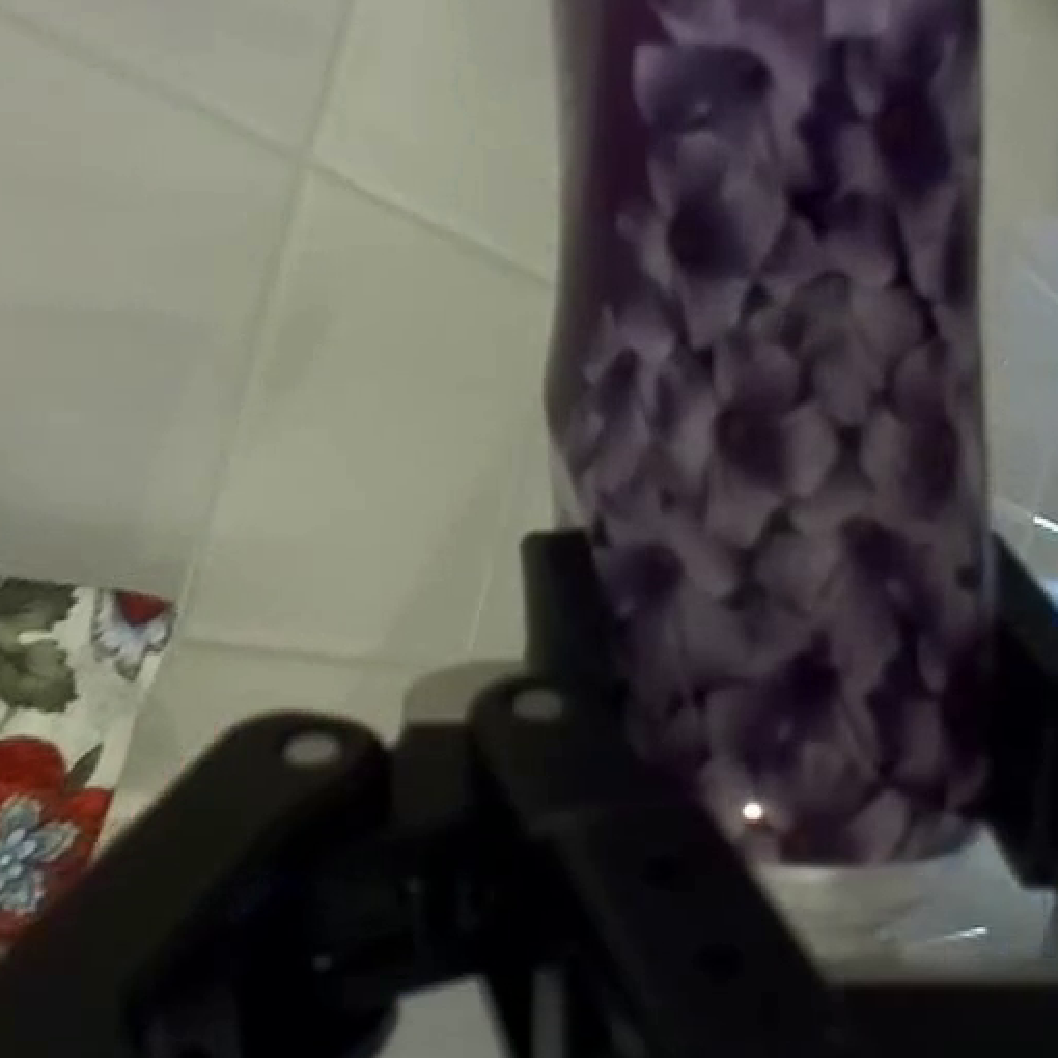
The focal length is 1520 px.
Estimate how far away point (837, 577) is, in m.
0.14
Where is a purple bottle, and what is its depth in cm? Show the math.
Location: (760, 393)
Endpoints: (560, 275), (975, 267)
Apparent span = sqrt((975 - 560)**2 + (275 - 267)**2) = 415 px
True span ~ 3.8 cm
Distance from the camera = focal length * true span / apparent span = 1520 * 3.8 / 415 = 13.9 cm
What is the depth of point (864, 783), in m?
0.14
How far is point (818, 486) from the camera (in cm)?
13.9
